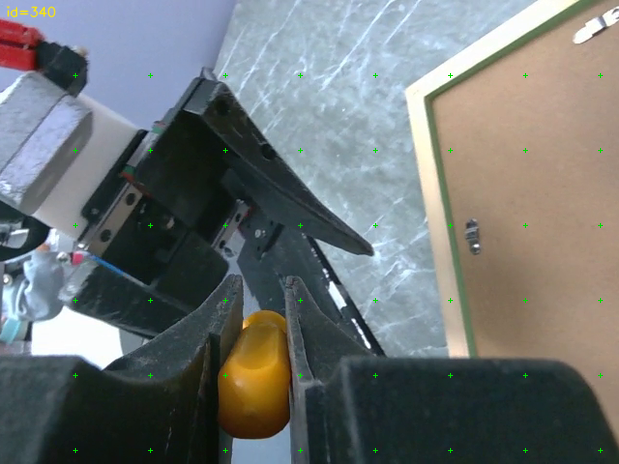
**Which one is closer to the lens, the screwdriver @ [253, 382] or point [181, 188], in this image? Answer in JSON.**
{"result": "screwdriver @ [253, 382]"}

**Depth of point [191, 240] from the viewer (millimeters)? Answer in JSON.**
{"result_mm": 213}

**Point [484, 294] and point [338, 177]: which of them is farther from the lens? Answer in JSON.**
{"result": "point [338, 177]"}

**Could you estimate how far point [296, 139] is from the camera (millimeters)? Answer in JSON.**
{"result_mm": 474}

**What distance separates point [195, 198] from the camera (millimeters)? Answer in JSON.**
{"result_mm": 213}

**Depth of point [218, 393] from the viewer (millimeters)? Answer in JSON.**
{"result_mm": 86}

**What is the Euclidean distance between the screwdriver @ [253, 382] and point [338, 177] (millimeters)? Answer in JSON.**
{"result_mm": 337}

